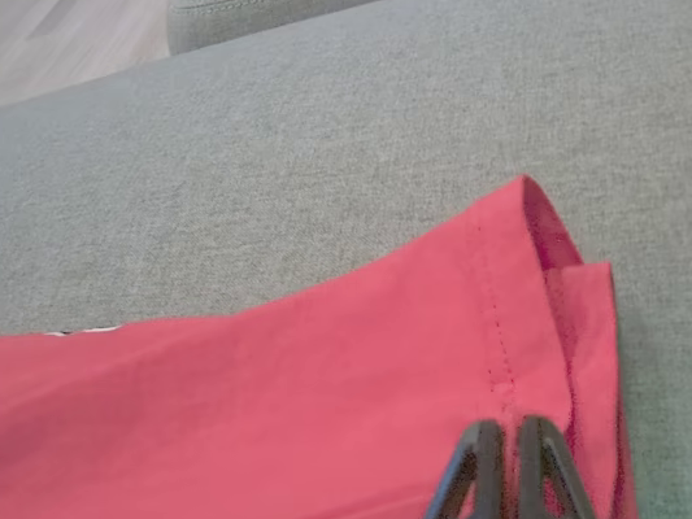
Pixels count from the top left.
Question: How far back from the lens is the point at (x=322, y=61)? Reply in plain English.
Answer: The camera is 307mm from the point at (x=322, y=61).

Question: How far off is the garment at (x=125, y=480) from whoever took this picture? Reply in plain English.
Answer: I'd estimate 158mm.

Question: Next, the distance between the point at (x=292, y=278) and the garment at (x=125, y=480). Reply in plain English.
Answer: Estimated: 76mm.

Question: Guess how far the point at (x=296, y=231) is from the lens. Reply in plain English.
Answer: Somewhere near 222mm.

